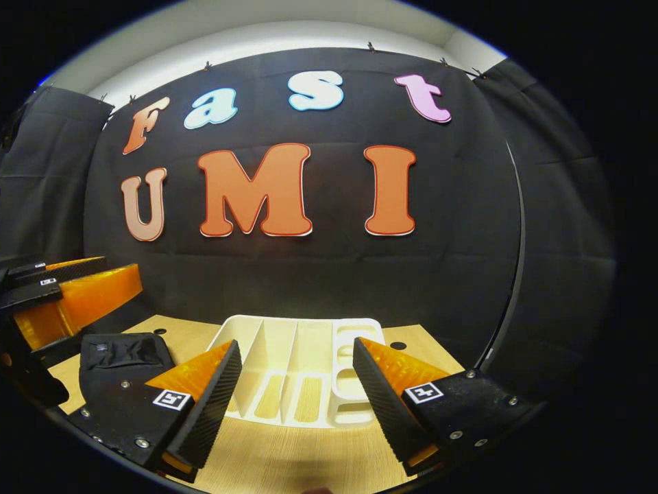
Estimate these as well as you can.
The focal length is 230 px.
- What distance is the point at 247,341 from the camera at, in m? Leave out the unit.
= 0.448
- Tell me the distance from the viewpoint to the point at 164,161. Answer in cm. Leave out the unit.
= 53.6
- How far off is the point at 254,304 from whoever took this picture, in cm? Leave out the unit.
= 66.6
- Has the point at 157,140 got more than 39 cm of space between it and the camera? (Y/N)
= Y
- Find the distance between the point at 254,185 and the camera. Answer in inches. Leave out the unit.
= 22.2
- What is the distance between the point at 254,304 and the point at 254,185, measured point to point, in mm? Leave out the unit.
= 425
